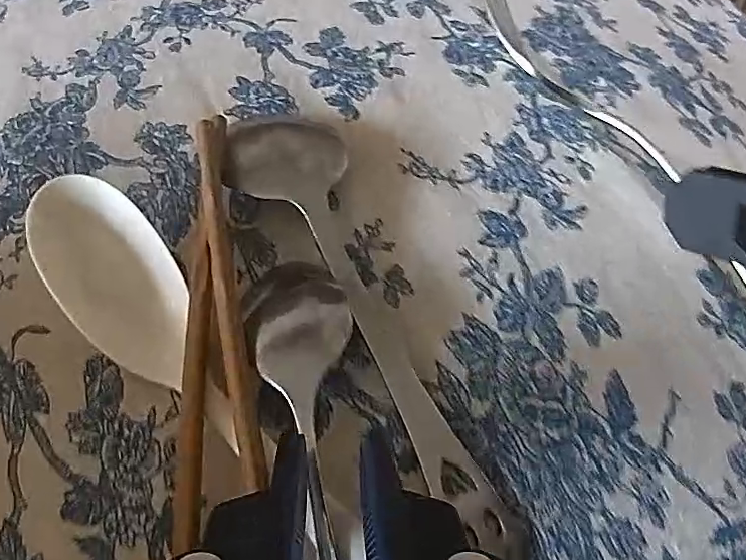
To move the view from the metal spoon seen at (304, 321) over to the white spoon seen at (103, 261), should the camera pan right or left?
1. left 2. right
=> 1. left
An arrow in the image starts at the metal spoon seen at (304, 321) and ends at the white spoon seen at (103, 261). Ignoring vertical movement, which way does it point, left or right?
1. right 2. left
=> 2. left
